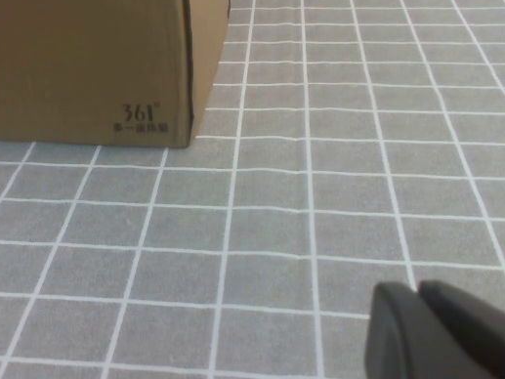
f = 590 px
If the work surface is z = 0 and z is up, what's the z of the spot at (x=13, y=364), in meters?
0.000m
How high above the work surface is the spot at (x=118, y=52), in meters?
0.070m
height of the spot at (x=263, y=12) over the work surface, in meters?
0.000m
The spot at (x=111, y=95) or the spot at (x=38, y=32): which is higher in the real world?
The spot at (x=38, y=32)
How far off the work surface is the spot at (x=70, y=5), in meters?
0.099m
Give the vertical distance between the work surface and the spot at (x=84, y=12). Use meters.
0.094m
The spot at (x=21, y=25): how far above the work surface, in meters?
0.086m
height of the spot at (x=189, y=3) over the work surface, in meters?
0.098m
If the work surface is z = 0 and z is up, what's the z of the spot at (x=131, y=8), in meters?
0.097m
